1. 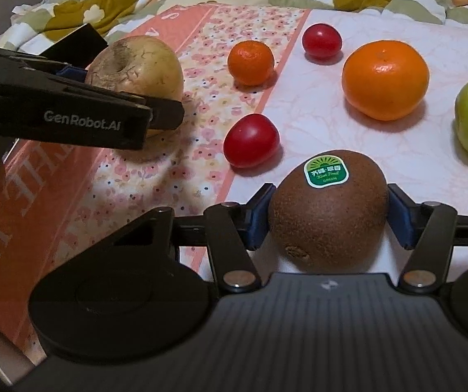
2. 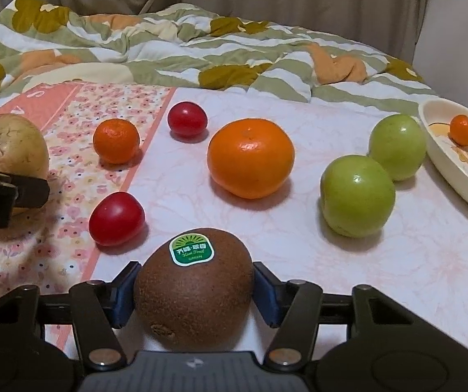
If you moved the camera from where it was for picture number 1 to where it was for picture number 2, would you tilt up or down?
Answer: Up
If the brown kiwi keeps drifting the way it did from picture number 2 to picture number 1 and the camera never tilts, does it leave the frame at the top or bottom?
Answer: Top
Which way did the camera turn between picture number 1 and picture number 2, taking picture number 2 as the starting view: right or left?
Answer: Left
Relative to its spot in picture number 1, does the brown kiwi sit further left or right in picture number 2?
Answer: Left
